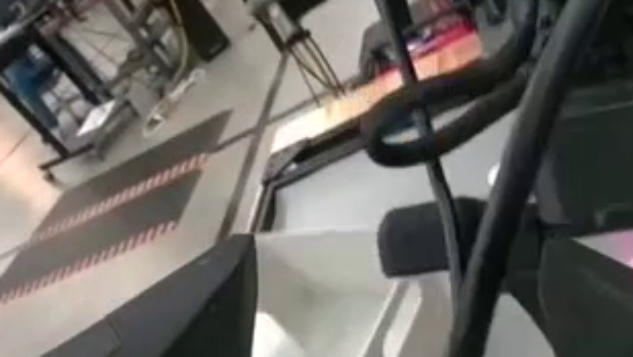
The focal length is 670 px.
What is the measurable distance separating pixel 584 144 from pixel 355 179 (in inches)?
21.05

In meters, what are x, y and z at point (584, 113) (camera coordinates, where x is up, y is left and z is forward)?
(0.018, -0.075, 0.183)

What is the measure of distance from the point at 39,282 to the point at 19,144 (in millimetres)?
2338

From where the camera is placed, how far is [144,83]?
4.198 meters

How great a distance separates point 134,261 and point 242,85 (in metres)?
1.229

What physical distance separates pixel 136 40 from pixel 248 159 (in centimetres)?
181.3

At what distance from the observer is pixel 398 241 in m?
0.268

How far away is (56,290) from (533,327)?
280.9cm

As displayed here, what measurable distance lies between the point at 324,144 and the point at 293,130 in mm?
88

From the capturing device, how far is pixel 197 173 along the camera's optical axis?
301.3 cm

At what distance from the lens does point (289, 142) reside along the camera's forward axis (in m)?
0.845

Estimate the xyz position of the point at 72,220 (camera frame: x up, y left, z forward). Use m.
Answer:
(-0.212, 1.250, 3.464)

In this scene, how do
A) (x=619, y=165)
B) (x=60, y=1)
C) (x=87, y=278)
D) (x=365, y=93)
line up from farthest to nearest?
(x=60, y=1) > (x=87, y=278) > (x=365, y=93) > (x=619, y=165)

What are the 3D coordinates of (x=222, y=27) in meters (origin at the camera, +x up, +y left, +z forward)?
(1.013, 0.629, 4.435)

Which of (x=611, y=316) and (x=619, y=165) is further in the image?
(x=619, y=165)

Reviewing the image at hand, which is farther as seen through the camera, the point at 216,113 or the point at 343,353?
the point at 216,113

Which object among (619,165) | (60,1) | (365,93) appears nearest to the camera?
(619,165)

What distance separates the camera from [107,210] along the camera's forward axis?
10.783 feet

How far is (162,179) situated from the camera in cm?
318.9

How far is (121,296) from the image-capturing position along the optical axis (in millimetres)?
2554

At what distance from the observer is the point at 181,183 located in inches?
118.85

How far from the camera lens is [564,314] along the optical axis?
0.097 m

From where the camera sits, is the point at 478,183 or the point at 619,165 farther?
the point at 478,183
